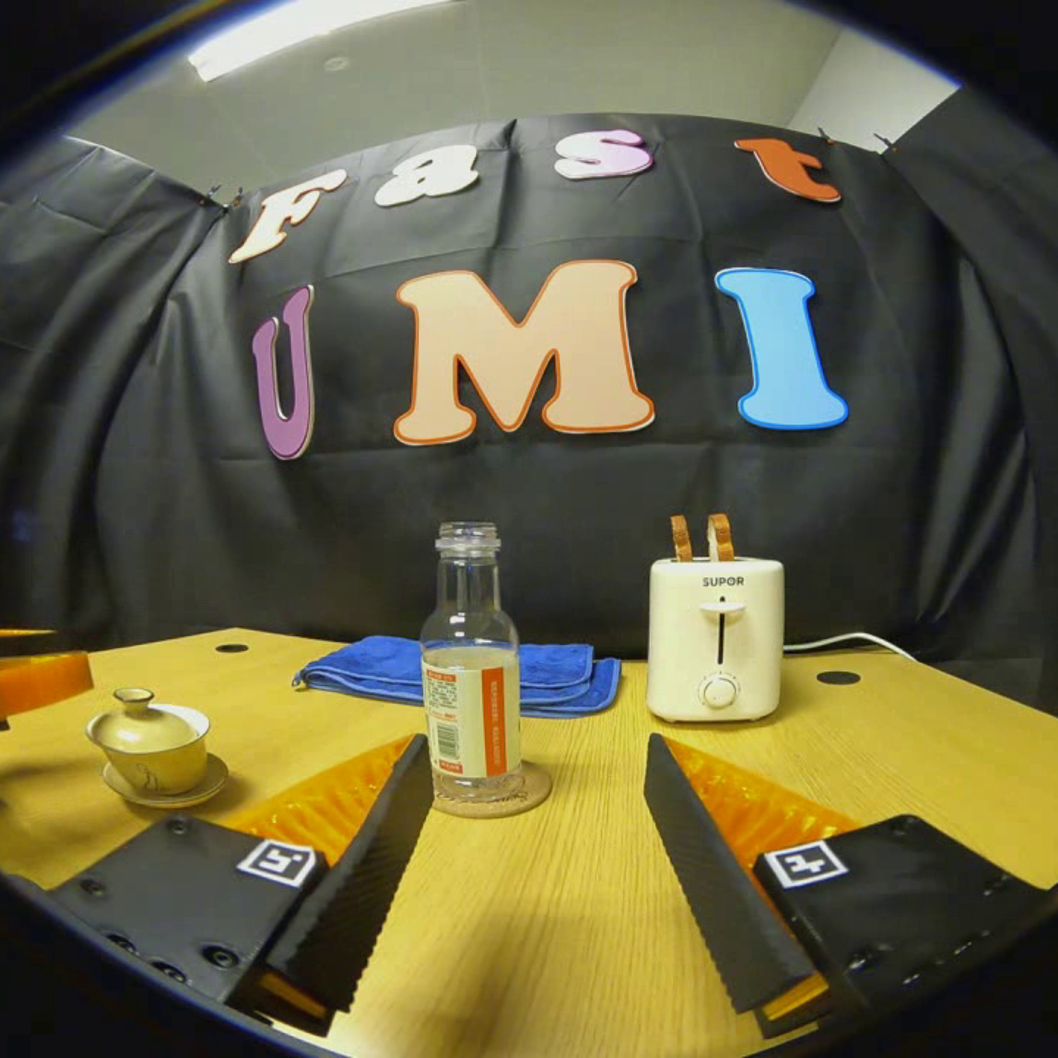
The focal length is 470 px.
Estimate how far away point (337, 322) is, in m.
0.677
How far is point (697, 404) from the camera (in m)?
0.578
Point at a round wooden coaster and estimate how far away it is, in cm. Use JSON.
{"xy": [538, 781], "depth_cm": 28.7}
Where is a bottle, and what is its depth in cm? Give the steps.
Pixel: (472, 673)
Opposite edges: (424, 664), (518, 661)
Apparent span = sqrt((518 - 424)**2 + (664 - 661)**2) = 94 px
Real span ~ 5.4 cm
Distance = focal length * real span / apparent span = 470 * 5.4 / 94 = 27.0 cm
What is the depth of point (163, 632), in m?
0.733
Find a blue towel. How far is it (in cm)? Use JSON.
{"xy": [570, 685], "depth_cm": 46.5}
